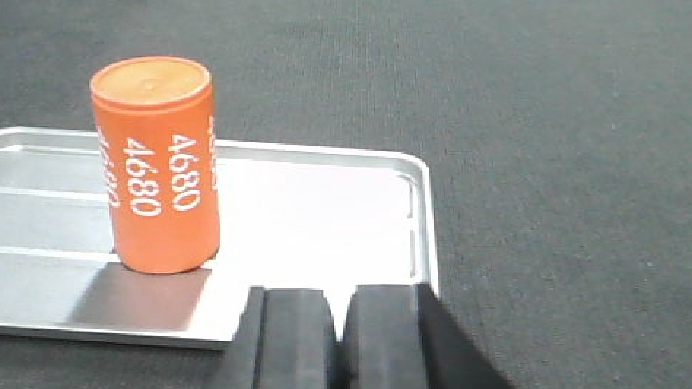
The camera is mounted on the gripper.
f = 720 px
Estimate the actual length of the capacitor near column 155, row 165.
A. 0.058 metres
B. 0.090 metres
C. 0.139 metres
B
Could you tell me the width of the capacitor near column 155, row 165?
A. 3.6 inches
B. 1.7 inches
B
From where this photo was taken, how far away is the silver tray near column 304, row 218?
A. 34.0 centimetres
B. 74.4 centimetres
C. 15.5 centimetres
A
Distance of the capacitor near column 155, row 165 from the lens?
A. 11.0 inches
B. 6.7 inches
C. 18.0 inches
A
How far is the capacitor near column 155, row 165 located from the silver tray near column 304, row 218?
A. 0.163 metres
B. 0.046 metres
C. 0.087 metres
C
